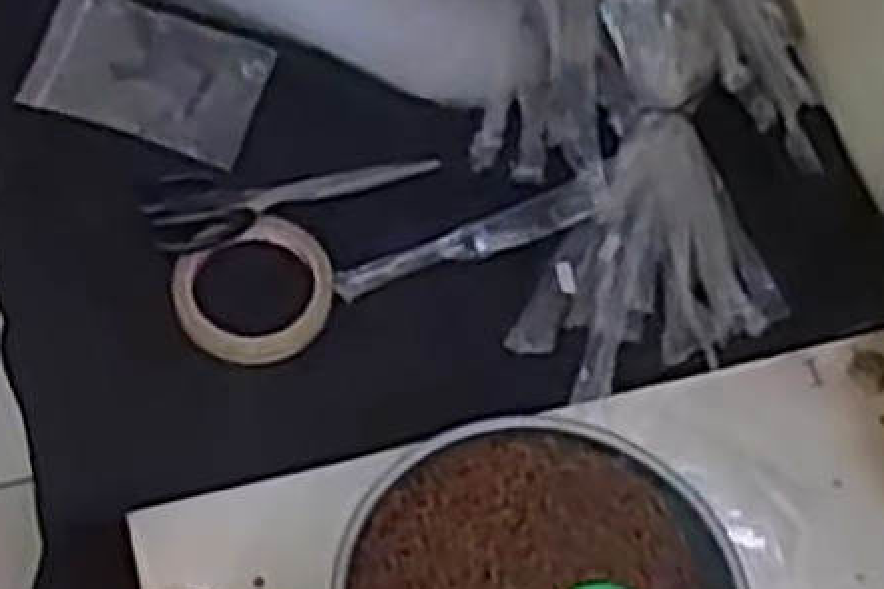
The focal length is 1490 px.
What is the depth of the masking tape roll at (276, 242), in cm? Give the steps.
Edges: (170, 290), (337, 290)
Real size parallel to the image plane ~ 10.2 cm
Apparent size = 337 - 170 = 167 px
Depth = focal length * real size / apparent size = 1490 * 10.2 / 167 = 91.0 cm
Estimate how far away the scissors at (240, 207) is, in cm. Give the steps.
Edges: (149, 230), (438, 157)
Real size parallel to the image plane ~ 18.9 cm
Apparent size = sqrt((438 - 149)**2 + (230 - 157)**2) = 298 px
Depth = focal length * real size / apparent size = 1490 * 18.9 / 298 = 94.5 cm
